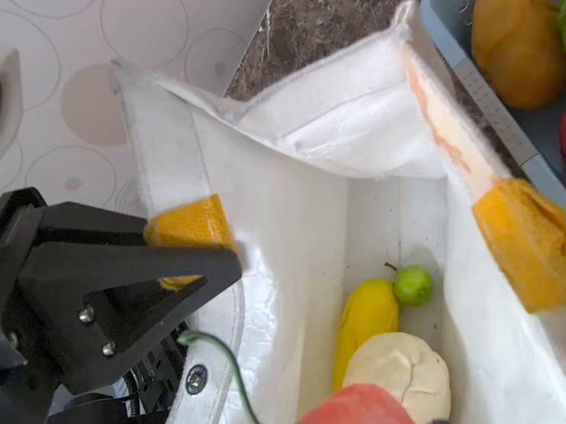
larger camera distance the spot at (455, 359) or the spot at (88, 97) = spot at (88, 97)
larger camera distance the spot at (309, 46) or the spot at (195, 105) = spot at (309, 46)
larger camera distance the spot at (67, 249) or the spot at (167, 22) = spot at (167, 22)
